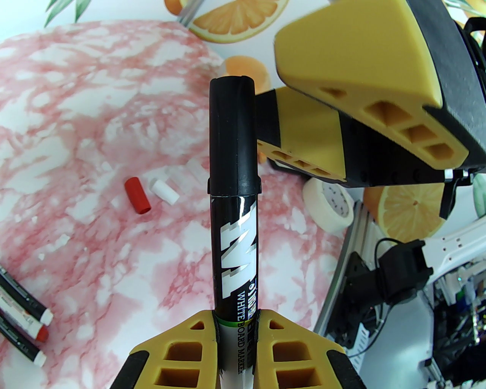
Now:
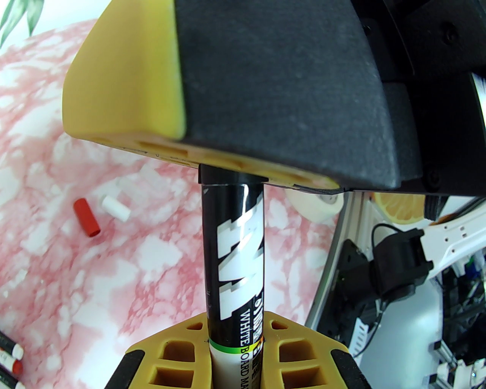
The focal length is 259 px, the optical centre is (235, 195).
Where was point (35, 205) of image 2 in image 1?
[84, 177]
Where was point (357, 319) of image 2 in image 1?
[360, 324]
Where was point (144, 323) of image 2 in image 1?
[183, 300]
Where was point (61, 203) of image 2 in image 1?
[112, 179]
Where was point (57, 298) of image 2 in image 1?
[100, 267]
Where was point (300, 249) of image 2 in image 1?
[316, 253]
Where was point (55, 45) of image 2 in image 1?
[102, 36]
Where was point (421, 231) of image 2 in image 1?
[423, 241]
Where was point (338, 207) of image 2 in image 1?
[349, 220]
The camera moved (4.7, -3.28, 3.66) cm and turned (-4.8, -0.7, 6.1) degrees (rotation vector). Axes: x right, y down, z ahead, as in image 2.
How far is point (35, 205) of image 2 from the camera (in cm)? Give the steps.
In image 1: (84, 177)
Lens distortion: too large to triangulate
Depth ≈ 19.9 cm
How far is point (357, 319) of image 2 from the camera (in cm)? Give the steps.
In image 1: (360, 324)
Lens distortion: too large to triangulate
Depth ≈ 33.2 cm
